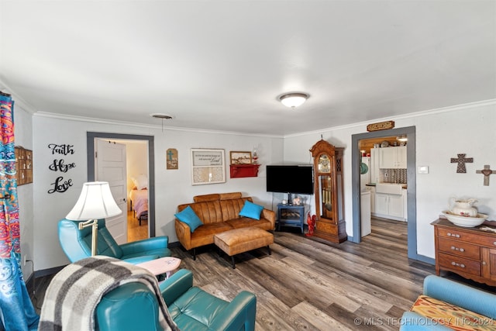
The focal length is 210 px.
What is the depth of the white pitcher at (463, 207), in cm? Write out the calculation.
Endpoints: (449, 209), (477, 209)
Actual size ≈ 35.6 cm
Size in the image = 477 − 449 = 28 px
Depth = focal length × actual size ÷ size in the image = 210 × 35.6 ÷ 28 = 267.0 cm
